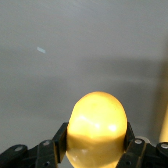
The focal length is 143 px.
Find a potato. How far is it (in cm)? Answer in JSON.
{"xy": [97, 129], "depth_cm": 11.4}
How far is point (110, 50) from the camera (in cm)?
25.7
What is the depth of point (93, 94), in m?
0.136
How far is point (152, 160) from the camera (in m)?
0.103
